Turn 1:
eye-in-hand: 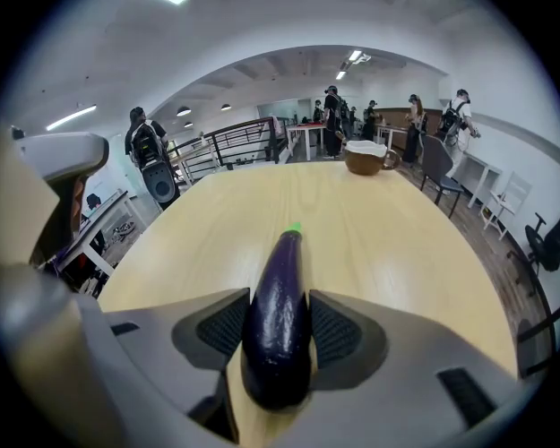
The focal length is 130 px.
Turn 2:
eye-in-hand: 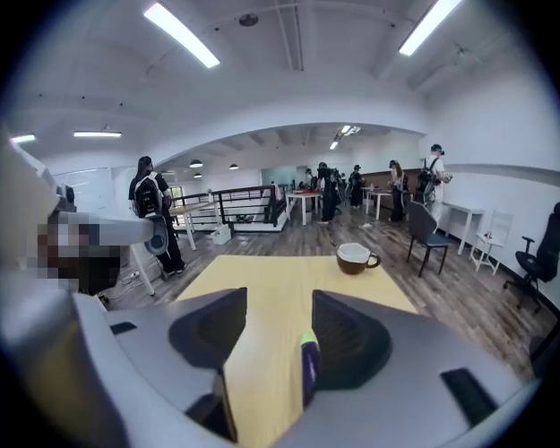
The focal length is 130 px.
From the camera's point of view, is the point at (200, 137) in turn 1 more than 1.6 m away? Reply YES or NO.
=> YES
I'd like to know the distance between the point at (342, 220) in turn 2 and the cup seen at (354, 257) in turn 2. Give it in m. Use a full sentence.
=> The distance from the point at (342, 220) in turn 2 to the cup seen at (354, 257) in turn 2 is 3.57 m.
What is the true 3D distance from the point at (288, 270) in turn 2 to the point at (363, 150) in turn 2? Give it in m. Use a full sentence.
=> The estimated distance from the point at (363, 150) in turn 2 to the point at (288, 270) in turn 2 is 6.84 m.
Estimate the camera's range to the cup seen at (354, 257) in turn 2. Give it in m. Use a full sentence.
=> Along the camera's viewing axis, the cup seen at (354, 257) in turn 2 is 0.37 m out.
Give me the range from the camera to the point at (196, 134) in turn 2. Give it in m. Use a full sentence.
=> Seen from the camera, the point at (196, 134) in turn 2 lies at a depth of 2.72 m.
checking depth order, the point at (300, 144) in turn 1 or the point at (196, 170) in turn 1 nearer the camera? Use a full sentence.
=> Looking at the point at (300, 144) in turn 1 and the point at (196, 170) in turn 1, what sits nearer the lens is the point at (196, 170) in turn 1.
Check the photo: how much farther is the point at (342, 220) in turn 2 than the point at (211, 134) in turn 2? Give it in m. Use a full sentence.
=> Subtracting the depth of the point at (211, 134) in turn 2 from that of the point at (342, 220) in turn 2 gives 0.91 m.
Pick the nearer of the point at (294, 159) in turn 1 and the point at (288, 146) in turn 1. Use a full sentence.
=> Of the point at (294, 159) in turn 1 and the point at (288, 146) in turn 1, the one in front from the camera's view is the point at (294, 159) in turn 1.
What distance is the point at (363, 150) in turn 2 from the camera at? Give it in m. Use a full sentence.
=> In camera coordinates, the point at (363, 150) in turn 2 has a depth of 5.04 m.
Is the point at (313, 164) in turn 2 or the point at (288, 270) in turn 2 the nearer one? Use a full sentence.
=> Between the point at (313, 164) in turn 2 and the point at (288, 270) in turn 2, the one that comes first in depth is the point at (288, 270) in turn 2.
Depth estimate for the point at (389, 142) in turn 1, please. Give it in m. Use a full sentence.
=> From the look of it, the point at (389, 142) in turn 1 is 2.66 m from the camera.
